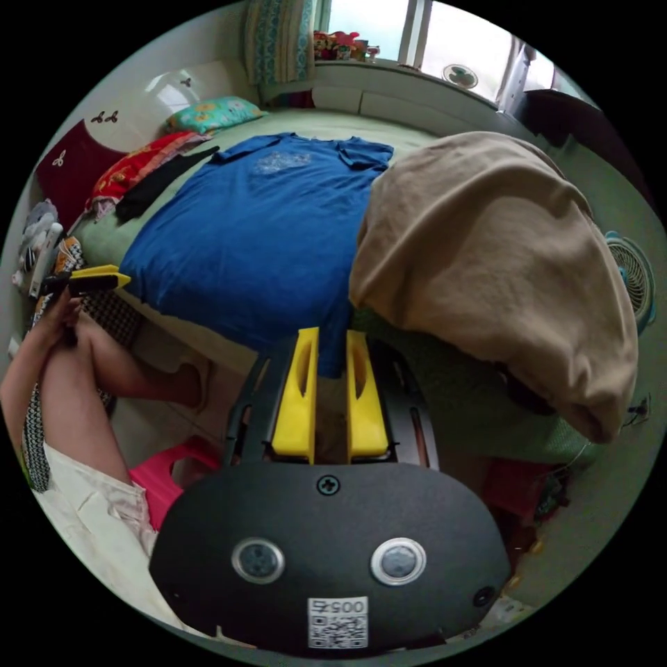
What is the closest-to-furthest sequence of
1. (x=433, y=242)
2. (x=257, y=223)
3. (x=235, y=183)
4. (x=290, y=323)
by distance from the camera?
(x=433, y=242), (x=290, y=323), (x=257, y=223), (x=235, y=183)

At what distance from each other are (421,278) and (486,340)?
56mm

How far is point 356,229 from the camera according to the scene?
26.0 centimetres

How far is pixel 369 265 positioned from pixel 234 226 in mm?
276

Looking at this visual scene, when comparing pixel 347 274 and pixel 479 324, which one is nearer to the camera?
pixel 479 324

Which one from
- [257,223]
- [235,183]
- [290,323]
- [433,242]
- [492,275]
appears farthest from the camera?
[235,183]

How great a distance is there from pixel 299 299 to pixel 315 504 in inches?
8.11

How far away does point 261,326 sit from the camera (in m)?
0.233

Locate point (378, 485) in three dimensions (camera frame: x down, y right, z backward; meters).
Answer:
(0.041, 0.012, -0.044)

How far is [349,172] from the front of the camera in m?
0.349

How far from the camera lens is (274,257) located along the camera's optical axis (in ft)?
0.803

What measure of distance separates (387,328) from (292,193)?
32.4 centimetres

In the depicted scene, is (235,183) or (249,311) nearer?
(249,311)

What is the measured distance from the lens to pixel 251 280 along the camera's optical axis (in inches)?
9.28

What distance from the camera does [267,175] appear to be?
0.346 metres

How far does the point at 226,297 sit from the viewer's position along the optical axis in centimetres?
23.8

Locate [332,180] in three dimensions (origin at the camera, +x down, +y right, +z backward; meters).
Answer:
(-0.328, -0.010, -0.332)

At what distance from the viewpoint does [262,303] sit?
23.0cm

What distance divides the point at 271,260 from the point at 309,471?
253mm

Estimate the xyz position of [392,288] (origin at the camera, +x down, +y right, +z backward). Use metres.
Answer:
(-0.033, 0.038, -0.127)

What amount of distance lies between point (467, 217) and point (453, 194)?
0.019 metres

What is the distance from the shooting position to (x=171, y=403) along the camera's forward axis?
65.7 centimetres

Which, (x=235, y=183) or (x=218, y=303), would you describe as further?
(x=235, y=183)
